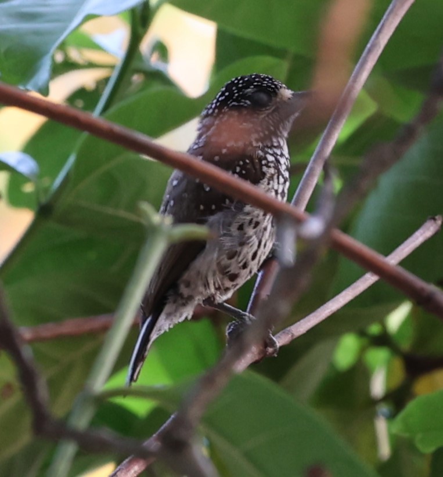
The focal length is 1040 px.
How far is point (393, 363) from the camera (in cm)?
28.7
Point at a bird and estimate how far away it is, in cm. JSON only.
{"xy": [226, 217], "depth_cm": 26.2}
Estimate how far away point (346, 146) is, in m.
0.277
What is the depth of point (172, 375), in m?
0.285
